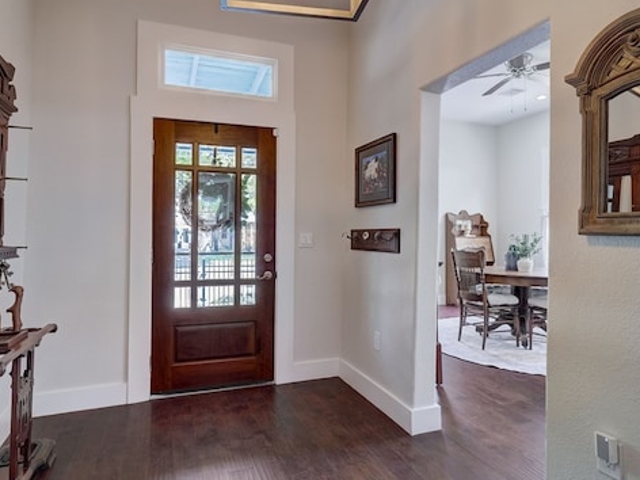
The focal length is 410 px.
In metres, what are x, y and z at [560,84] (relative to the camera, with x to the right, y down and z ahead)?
(0.95, -0.61, 1.61)

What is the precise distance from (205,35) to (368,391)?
9.57 ft

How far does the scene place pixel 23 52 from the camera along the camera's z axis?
2.53 metres

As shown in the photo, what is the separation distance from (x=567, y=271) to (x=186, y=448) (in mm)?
2145

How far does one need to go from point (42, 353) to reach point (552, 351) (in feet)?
9.79

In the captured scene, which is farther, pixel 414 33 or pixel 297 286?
pixel 297 286

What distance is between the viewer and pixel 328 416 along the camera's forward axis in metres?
2.76

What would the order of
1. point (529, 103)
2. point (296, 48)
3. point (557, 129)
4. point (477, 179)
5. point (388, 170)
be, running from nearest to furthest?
point (557, 129) < point (388, 170) < point (296, 48) < point (529, 103) < point (477, 179)

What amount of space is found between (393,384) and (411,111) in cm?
178

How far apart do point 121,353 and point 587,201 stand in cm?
293

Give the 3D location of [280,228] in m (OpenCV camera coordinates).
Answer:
(-0.32, -0.10, 3.31)

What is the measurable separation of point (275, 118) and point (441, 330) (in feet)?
11.1

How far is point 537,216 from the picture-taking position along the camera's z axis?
629 cm

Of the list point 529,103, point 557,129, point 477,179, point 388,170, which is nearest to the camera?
point 557,129

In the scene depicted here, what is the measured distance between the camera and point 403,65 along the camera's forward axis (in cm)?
268

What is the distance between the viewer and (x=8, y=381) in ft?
7.96

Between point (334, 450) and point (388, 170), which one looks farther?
point (388, 170)

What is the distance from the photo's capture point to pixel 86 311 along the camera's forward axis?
284 cm

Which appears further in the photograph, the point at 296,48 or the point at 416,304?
the point at 296,48

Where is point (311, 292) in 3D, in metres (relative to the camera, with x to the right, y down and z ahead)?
(-0.07, 0.43, 3.45)

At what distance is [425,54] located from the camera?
245 centimetres

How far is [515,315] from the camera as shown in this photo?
14.5 feet

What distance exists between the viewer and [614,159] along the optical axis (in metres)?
1.43
